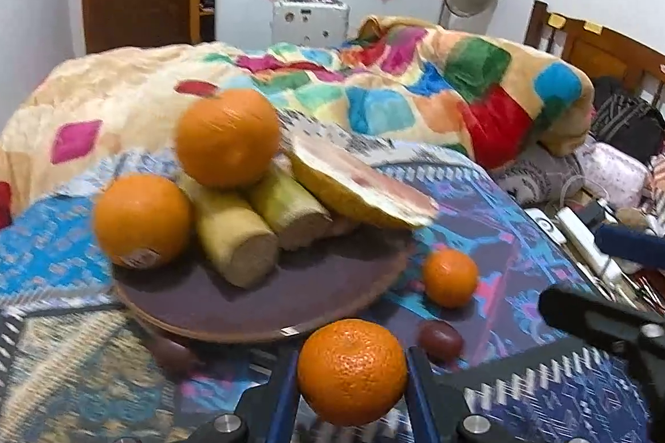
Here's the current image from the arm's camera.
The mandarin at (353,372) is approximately 35mm in width.
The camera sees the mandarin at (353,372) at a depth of 101mm.
